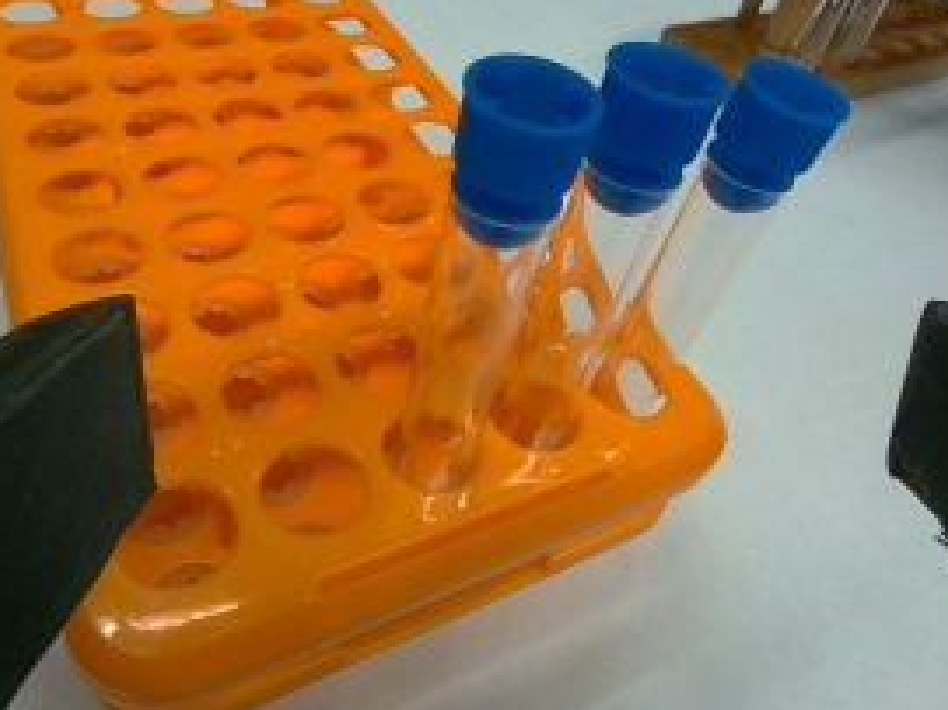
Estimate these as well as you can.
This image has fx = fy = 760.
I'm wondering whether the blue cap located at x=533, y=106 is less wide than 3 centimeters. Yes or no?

yes

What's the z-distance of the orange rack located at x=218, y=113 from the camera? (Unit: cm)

around 20.4 centimeters

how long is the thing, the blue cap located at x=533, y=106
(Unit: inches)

around 0.9 inches

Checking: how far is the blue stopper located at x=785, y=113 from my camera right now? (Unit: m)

around 0.107 meters

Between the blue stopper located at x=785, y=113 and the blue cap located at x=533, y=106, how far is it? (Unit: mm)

around 41 millimeters

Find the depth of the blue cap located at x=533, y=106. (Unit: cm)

around 8.9 centimeters

